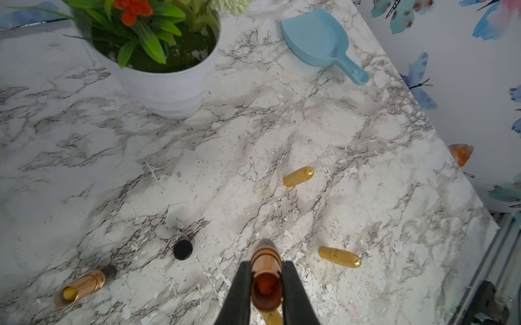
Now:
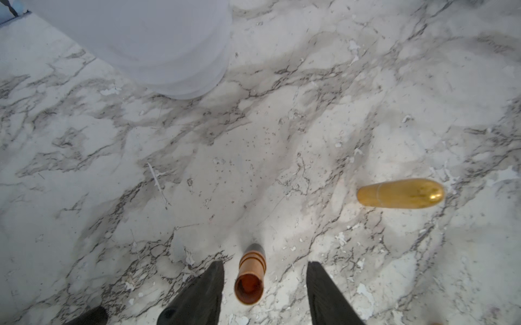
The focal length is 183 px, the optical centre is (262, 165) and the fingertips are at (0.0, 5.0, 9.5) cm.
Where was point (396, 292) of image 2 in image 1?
[304, 232]
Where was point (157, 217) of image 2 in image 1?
[154, 198]
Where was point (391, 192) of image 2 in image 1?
[297, 174]
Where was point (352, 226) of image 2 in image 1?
[281, 198]
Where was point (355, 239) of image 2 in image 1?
[283, 205]
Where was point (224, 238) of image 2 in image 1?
[204, 210]
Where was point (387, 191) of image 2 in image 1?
[295, 174]
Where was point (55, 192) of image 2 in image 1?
[62, 183]
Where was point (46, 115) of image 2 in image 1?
[49, 122]
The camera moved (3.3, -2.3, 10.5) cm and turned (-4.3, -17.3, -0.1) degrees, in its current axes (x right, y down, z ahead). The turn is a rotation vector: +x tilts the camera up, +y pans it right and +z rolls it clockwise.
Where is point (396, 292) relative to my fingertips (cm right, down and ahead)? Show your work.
In image 1: (304, 232)
Lens distortion: small
Without the rotation = (304, 232) rotated by (4.3, 17.3, 0.1) degrees = (366, 224)
Shift in y = 224 - 292 = -68 px
Pixels from centre = 224 - 165 = 59 px
Depth = (focal length · move down - pixels from centre · move ahead) / shift = (183 · (-2.3) - 59 · 10.5) / (-68) = (-420.9 - 619.5) / (-68) = -1040.4 / (-68) = 15.3 cm
Right of the camera ≈ 11.2 cm
Down from the camera ≈ 10.0 cm
From the fingertips = (right, down, depth) - fingertips = (11.2, 10.0, 15.3) - (0.0, 5.0, 9.5) = (11.2, 5.0, 5.8) cm
Is that point where the fingertips would close? no
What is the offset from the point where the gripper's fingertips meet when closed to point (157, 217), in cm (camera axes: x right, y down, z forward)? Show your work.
In image 1: (154, 198)
Lens distortion: small
Without the rotation = (154, 198) rotated by (4.3, 17.3, 0.1) degrees = (220, 181)
Shift in x = 220 - 157 = 63 px
Pixels from centre = 220 - 262 = -42 px
Depth = (focal length · move right - pixels from centre · move ahead) / shift = (183 · 3.3 - (-42) · 10.5) / 63 = (603.9 - (-441)) / 63 = 1044.9 / 63 = 16.6 cm
Right of the camera ≈ -9.6 cm
Down from the camera ≈ 4.4 cm
From the fingertips = (right, down, depth) - fingertips = (-9.6, 4.4, 16.6) - (0.0, 5.0, 9.5) = (-9.6, -0.6, 7.1) cm
Is that point where the fingertips would close? no
